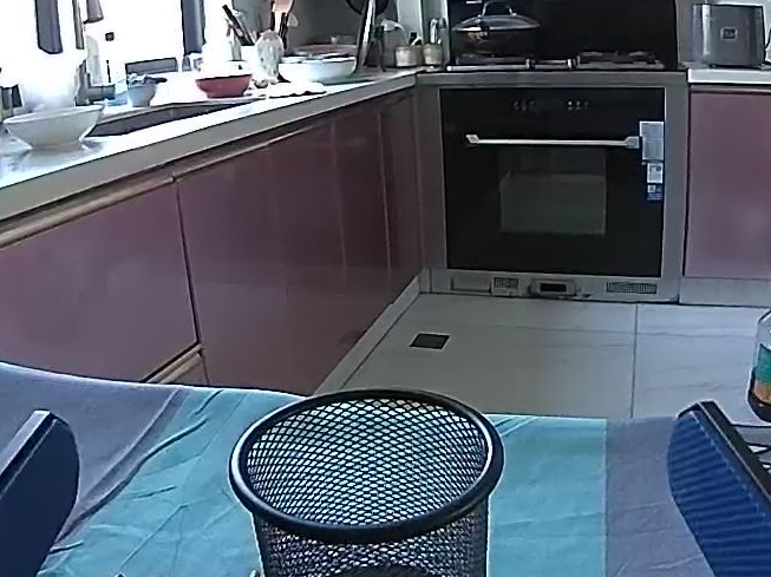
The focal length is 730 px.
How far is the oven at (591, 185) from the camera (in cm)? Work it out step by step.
Physical size: about 84.1 cm
Edge pixels: (434, 184), (684, 187)
Size in the image = sqrt((684 - 434)^2 + (187 - 184)^2) = 250 px
Distance = focal length * physical size / size in the image = 730 * 84.1 / 250 = 245.6 cm
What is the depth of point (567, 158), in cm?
229.4
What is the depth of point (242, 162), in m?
1.390
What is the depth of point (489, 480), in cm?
20.4
